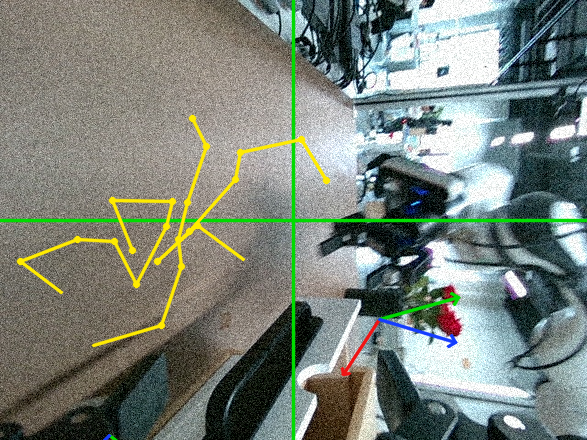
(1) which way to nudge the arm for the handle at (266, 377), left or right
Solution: left
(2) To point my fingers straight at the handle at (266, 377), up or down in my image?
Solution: down
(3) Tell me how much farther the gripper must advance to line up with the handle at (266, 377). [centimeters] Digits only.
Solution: 10.6
